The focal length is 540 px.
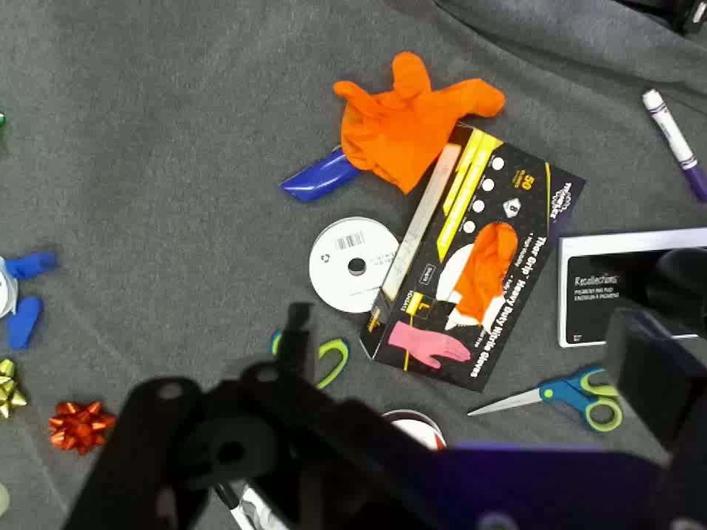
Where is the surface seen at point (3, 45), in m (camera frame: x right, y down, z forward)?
(-0.338, -0.213, 0.533)

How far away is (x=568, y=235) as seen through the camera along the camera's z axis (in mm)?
595

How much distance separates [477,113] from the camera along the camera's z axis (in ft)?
1.786

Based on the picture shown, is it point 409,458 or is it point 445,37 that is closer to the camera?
point 409,458

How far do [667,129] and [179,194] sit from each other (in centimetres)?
51.6

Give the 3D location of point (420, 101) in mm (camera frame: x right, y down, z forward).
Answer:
(61, -150, 496)

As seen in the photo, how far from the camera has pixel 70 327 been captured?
0.596 m

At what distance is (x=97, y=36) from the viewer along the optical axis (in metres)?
0.533

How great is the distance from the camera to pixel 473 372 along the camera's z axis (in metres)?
0.567

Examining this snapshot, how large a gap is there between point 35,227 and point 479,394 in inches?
20.43

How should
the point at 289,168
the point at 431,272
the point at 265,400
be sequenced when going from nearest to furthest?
the point at 265,400 → the point at 431,272 → the point at 289,168

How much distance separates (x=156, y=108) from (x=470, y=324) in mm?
382

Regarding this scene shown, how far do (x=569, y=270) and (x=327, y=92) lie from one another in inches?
12.69

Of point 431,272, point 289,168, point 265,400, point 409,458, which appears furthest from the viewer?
point 289,168

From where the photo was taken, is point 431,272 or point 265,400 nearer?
point 265,400

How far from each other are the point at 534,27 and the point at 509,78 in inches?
2.06

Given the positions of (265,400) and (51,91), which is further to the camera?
(51,91)

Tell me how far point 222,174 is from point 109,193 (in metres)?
0.118

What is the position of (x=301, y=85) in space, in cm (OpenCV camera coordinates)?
(-5.2, -18.0, 54.6)

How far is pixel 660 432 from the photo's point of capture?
13.0 cm

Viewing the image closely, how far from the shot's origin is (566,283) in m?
0.592

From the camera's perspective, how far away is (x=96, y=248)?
57.8 cm

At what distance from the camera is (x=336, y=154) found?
55.3 centimetres
